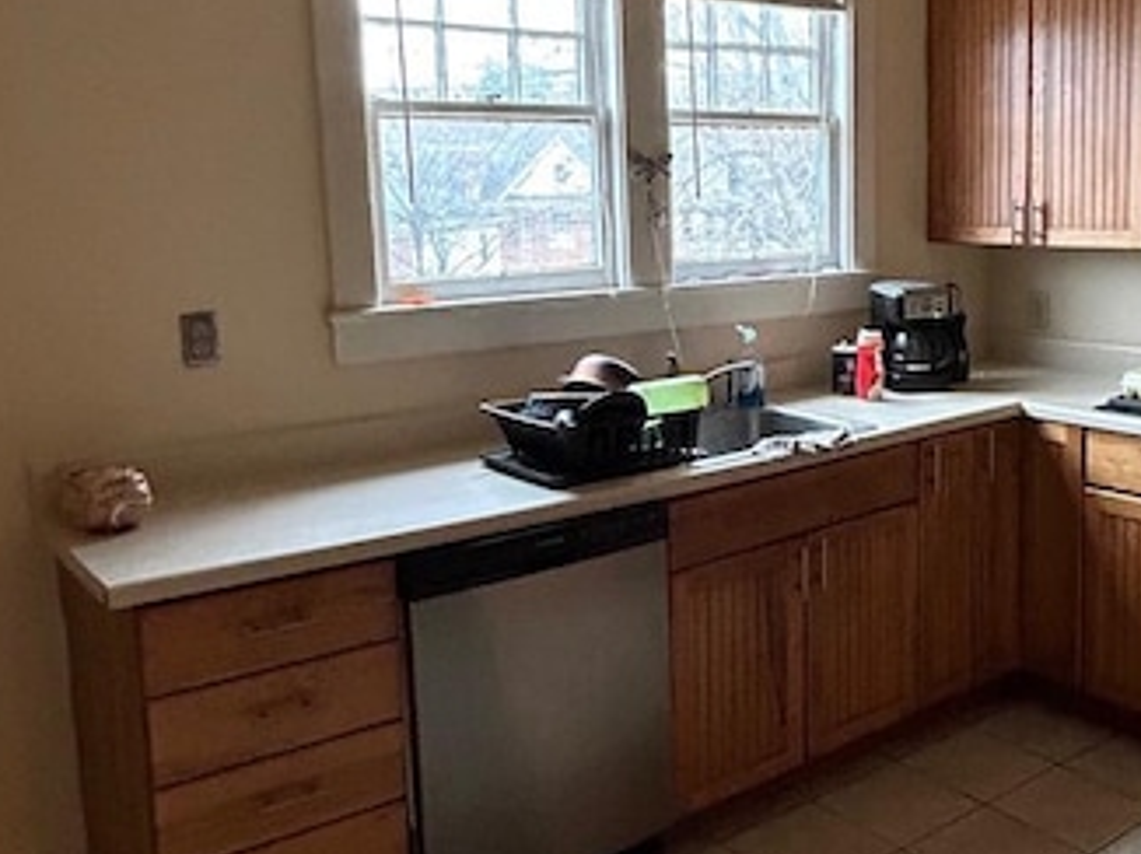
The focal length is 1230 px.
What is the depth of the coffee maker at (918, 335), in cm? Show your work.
Edge pixels: (918, 280), (918, 391)
Physical size: about 32.4 cm
Size in the image = 391 - 280 = 111 px
Depth = focal length * physical size / size in the image = 1230 * 32.4 / 111 = 359.0 cm
